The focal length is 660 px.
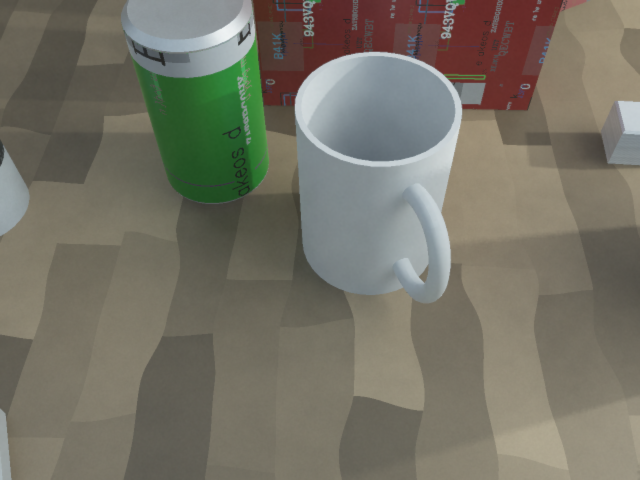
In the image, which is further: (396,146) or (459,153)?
(459,153)

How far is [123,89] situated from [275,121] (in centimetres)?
11.6

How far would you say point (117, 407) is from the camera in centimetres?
33.2

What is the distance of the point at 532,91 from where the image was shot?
44.2 centimetres

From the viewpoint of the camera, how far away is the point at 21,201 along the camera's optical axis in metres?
0.402

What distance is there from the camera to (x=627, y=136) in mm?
404

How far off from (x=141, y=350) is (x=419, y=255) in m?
0.157

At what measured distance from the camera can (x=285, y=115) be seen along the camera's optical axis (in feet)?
1.497

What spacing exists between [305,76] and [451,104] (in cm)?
15.2

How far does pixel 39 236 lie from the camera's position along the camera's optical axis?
0.397 metres

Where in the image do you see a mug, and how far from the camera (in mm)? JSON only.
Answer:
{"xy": [376, 197], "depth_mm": 301}

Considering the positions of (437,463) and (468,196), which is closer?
(437,463)

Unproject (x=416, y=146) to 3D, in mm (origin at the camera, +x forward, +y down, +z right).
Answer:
(364, -52, 53)

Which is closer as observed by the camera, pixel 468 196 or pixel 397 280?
pixel 397 280

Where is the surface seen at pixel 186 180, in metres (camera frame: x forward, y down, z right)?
(0.391, -0.035, -0.079)

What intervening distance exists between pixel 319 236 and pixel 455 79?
0.165 meters

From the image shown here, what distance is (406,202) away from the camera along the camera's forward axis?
12.10 inches

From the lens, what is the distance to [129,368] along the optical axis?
345mm
